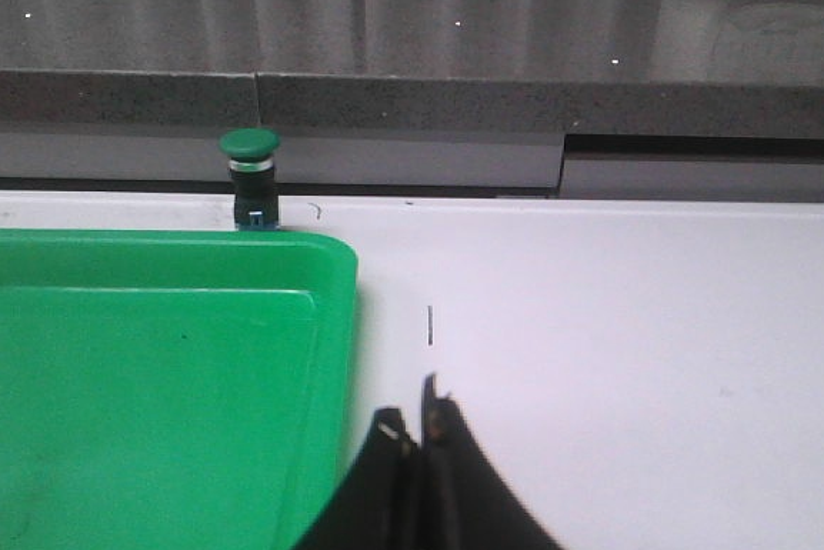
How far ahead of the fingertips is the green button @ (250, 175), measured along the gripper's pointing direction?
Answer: 0.336 m in the pointing direction.
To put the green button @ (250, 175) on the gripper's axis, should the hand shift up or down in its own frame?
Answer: It's down in the gripper's frame.
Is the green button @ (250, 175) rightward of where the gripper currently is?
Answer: nope
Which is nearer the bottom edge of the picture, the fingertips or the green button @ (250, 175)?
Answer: The fingertips are closer to the bottom edge than the green button @ (250, 175).
